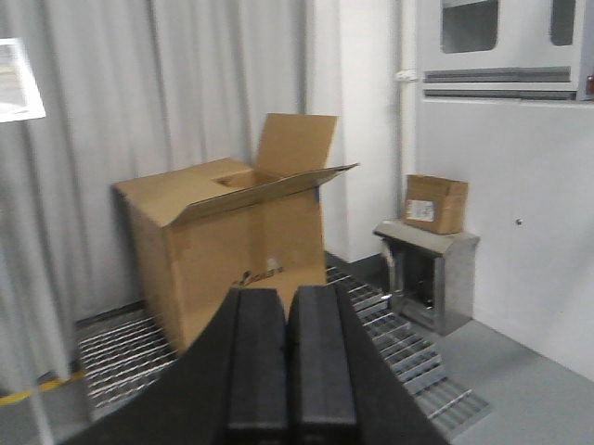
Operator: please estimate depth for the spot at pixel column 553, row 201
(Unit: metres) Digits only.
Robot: 1.408
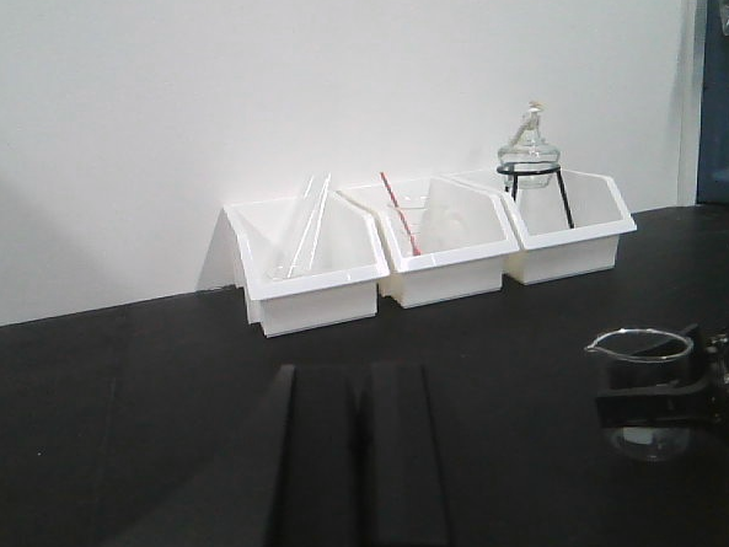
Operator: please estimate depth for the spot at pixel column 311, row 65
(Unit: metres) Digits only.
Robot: 0.791
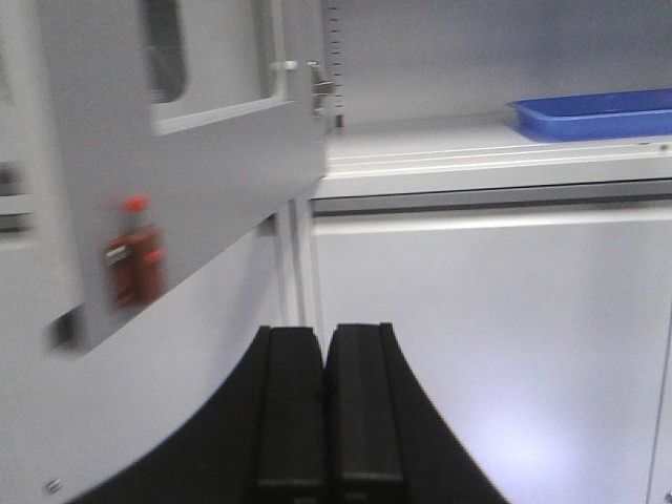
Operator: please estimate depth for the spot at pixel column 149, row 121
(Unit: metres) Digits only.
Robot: 0.285
